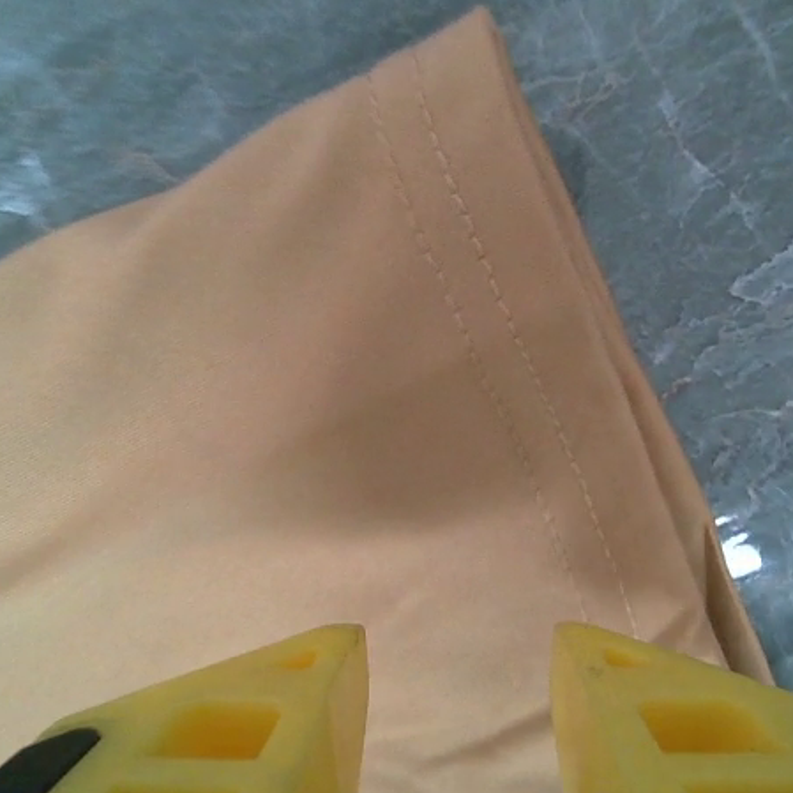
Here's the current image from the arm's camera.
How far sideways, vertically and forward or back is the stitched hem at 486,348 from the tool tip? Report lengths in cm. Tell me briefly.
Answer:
Estimate: 0.4cm right, 3.7cm up and 1.9cm forward.
